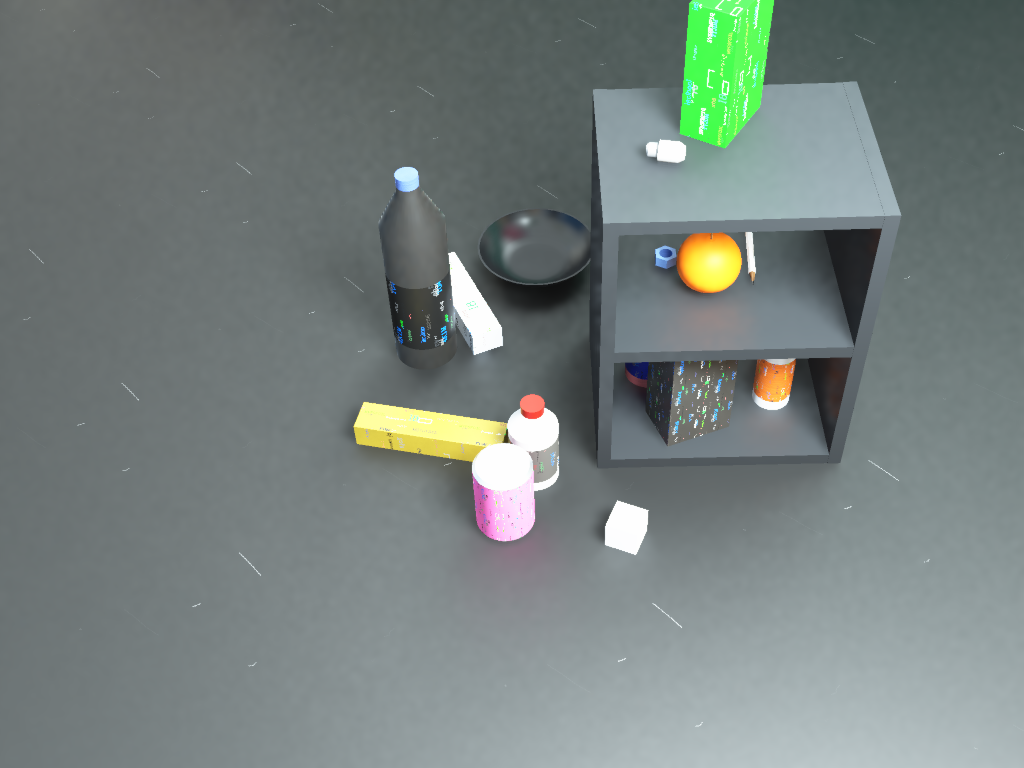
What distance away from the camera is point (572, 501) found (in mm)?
1607

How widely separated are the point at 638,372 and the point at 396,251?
0.365 meters

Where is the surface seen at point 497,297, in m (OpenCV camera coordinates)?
(-0.022, -0.129, 1.874)

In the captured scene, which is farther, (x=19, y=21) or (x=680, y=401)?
(x=19, y=21)

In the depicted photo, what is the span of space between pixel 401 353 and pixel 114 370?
415 millimetres

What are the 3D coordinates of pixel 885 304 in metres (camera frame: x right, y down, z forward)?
(0.547, -0.117, 1.835)

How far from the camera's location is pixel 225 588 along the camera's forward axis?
5.033ft

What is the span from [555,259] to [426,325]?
299mm

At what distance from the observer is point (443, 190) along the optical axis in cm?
205.4

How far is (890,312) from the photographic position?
1.823 m

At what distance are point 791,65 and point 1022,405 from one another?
0.855m

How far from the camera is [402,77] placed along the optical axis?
7.492 feet

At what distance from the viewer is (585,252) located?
1904mm

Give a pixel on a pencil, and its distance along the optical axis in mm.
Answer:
(750,255), 1583 mm

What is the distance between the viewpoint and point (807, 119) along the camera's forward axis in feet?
4.777

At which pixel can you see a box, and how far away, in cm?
(472, 311), 180.0 cm

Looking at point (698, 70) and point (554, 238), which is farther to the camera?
point (554, 238)

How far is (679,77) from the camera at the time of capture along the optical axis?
2.253 m

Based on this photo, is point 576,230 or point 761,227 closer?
point 761,227
